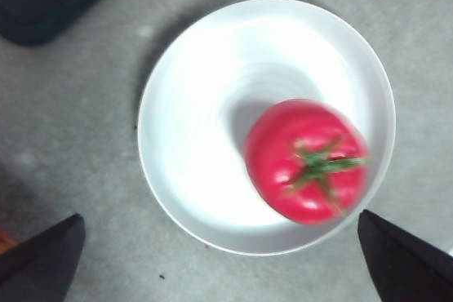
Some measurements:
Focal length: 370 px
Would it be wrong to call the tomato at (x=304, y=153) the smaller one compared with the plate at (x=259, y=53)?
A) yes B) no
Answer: B)
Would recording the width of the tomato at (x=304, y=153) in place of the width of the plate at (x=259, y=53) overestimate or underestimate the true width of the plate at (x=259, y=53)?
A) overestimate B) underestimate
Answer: B)
